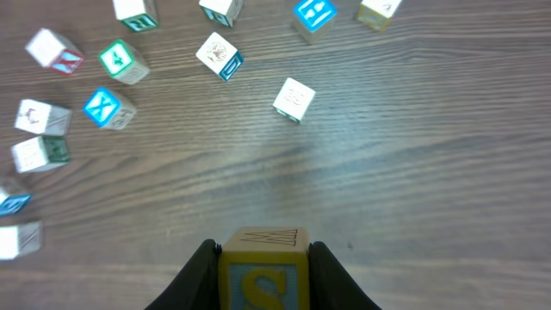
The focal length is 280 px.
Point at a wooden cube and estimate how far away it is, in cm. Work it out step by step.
Position in the image: (263, 262)
Edges: (219, 268), (307, 268)
Size in the image = 307 − 219 = 88 px
Actual size ≈ 2.6 cm
Depth = focal length × actual size / size in the image = 280 × 2.6 / 88 = 8.3 cm
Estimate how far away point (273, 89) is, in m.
0.294
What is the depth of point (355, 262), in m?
0.283
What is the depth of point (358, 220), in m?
0.283
